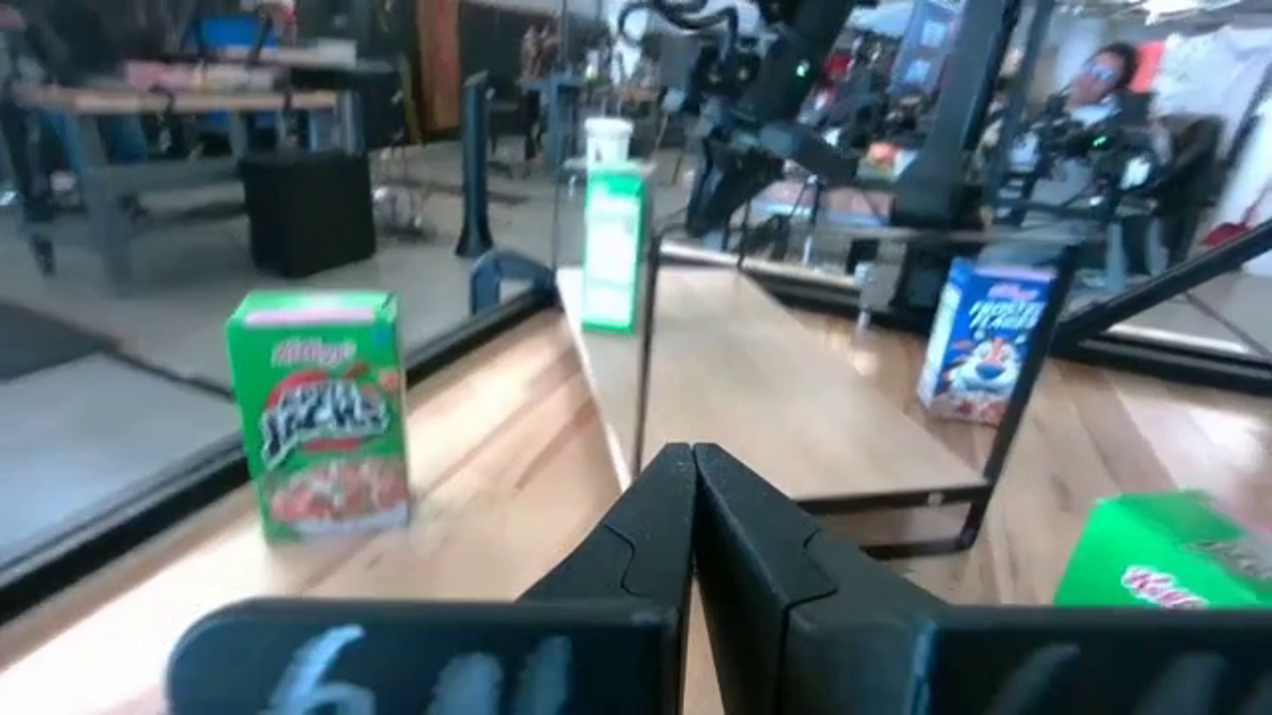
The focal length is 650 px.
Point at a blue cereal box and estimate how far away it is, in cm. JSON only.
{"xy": [990, 306], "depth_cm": 48.0}
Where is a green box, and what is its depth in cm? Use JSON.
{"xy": [621, 191], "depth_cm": 46.9}
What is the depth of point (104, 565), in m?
0.306
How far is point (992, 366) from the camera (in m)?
0.497
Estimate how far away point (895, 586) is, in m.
0.061
